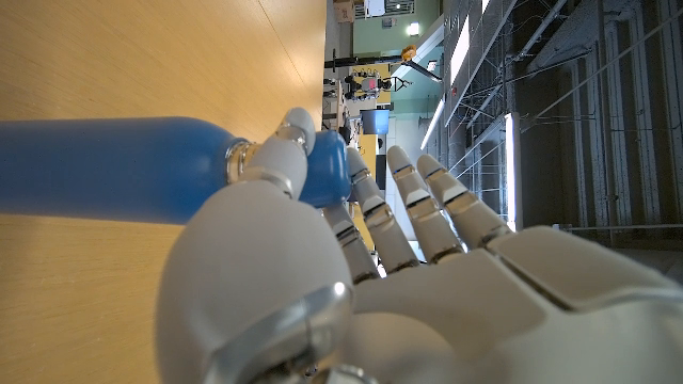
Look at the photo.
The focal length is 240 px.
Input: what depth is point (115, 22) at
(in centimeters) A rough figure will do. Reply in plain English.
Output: The range from the camera to point (115, 22) is 27 centimetres.
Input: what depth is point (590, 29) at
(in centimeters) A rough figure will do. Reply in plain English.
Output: The range from the camera to point (590, 29) is 312 centimetres.
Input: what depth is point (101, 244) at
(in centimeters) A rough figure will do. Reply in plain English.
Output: The range from the camera to point (101, 244) is 26 centimetres.
